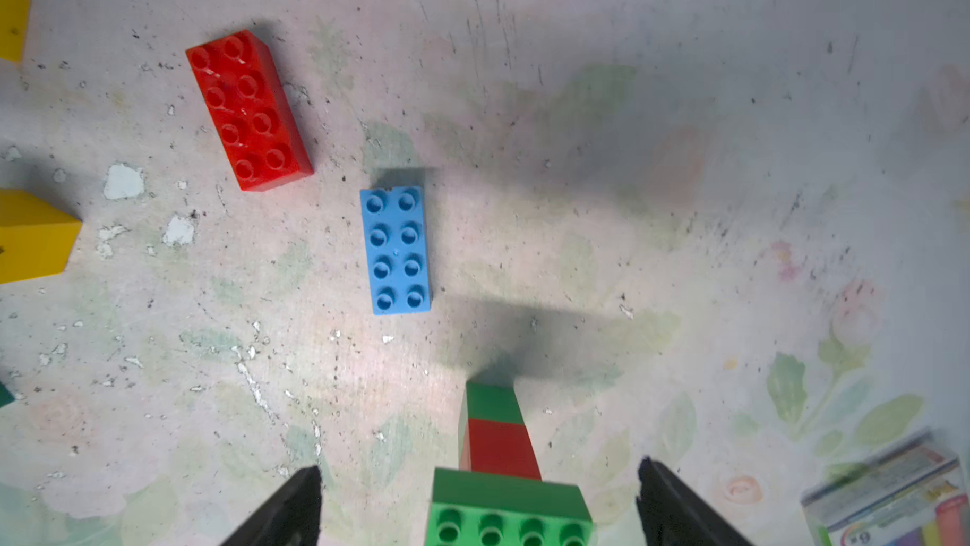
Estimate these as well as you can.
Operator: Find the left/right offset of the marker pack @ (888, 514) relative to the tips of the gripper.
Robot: right: 29.2 centimetres
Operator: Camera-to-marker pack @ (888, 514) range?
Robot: 25.0 centimetres
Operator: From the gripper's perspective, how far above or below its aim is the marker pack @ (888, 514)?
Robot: down: 16.4 centimetres
